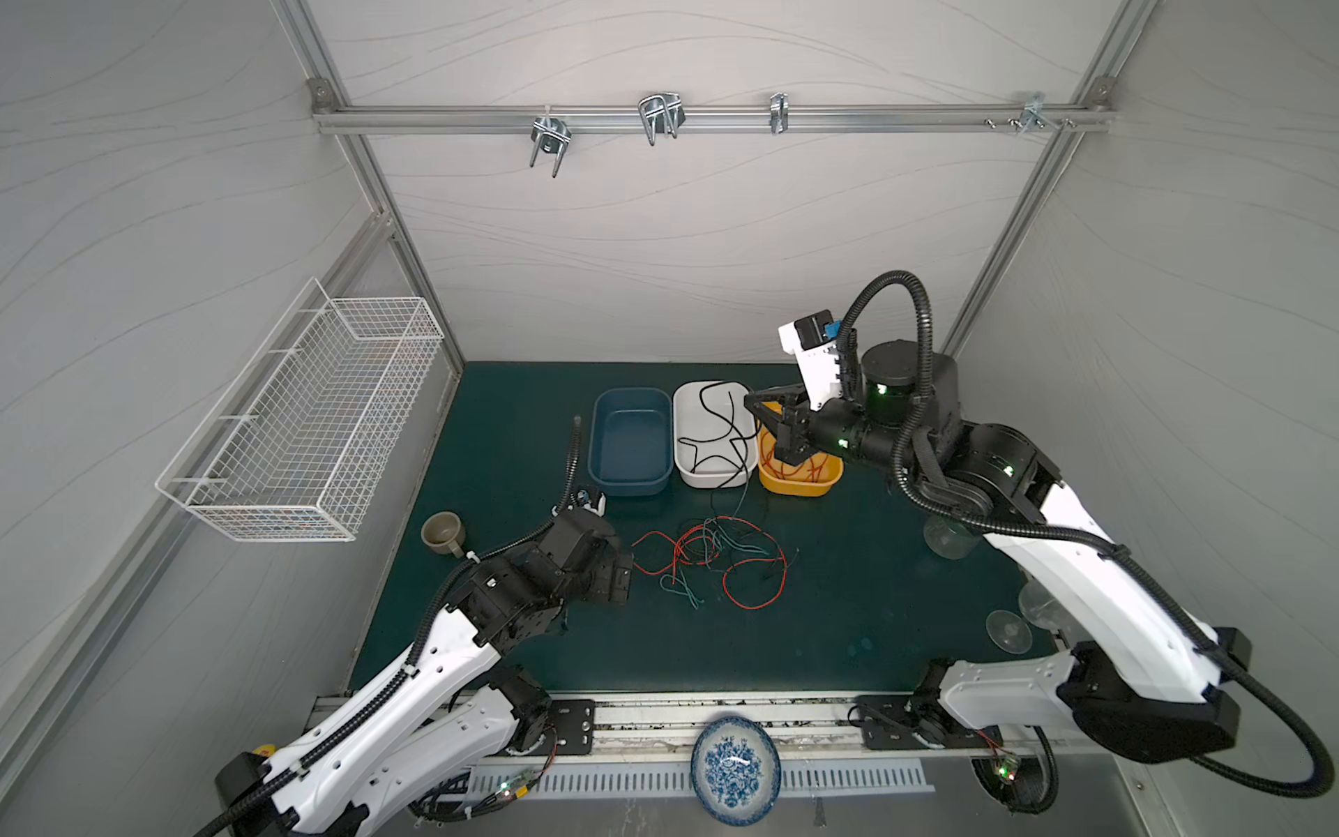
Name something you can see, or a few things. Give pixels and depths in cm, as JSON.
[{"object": "green cable", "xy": [709, 606], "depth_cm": 86.8}, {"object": "blue white patterned plate", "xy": [736, 768], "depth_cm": 71.0}, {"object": "beige mug", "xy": [442, 532], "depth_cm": 93.0}, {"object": "right metal bolt bracket", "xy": [1033, 114], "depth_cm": 78.0}, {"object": "tangled black cables", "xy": [672, 613], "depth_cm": 86.2}, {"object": "small metal hook clamp", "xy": [779, 120], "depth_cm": 79.3}]
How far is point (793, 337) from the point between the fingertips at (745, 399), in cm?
11.4
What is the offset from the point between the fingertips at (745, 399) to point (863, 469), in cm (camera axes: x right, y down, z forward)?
9.6, 6.7, -12.0
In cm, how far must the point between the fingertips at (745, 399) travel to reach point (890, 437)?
19.9
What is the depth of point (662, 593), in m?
0.873
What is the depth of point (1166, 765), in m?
0.417
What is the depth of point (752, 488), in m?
1.008
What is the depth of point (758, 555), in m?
0.929
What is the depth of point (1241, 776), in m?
0.422
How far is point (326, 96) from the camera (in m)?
0.779
